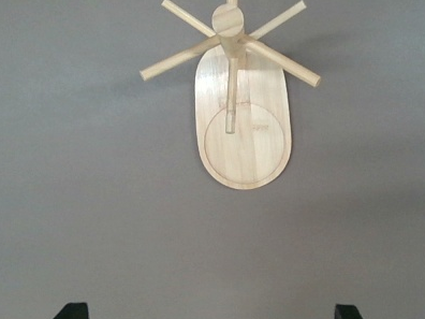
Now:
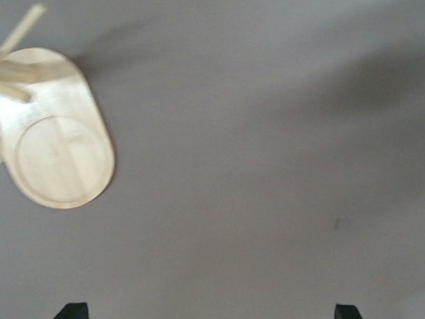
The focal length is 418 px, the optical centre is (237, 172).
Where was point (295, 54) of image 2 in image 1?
out of view
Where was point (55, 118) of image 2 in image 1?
[249, 105]
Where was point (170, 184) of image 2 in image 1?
[333, 189]
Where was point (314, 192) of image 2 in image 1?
out of view
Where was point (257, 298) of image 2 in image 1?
out of view
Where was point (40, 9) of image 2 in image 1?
[303, 5]
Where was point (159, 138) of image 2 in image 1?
[335, 144]
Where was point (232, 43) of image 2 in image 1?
out of view
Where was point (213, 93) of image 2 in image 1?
[396, 114]
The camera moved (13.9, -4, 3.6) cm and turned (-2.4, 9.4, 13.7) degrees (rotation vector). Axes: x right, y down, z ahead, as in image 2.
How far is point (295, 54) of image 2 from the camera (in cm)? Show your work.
Match in image 1: out of view, so can't triangulate
Depth ≈ 61.0 cm
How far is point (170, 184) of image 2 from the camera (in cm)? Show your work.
Match in image 1: (333, 189)
Lens distortion: small
Without the rotation = (333, 189) rotated by (2.4, -9.4, -13.7) degrees = (263, 157)
Disparity in x = 263 - 170 = 93 px
Pixels from centre = 263 - 237 = 26 px
Depth = (focal length * move right - pixels from centre * move ahead) / disparity = (418 * 13.9 - 26 * 3.6) / 93 = (5810.2 - 93.6) / 93 = 5716.6 / 93 = 61.5 cm
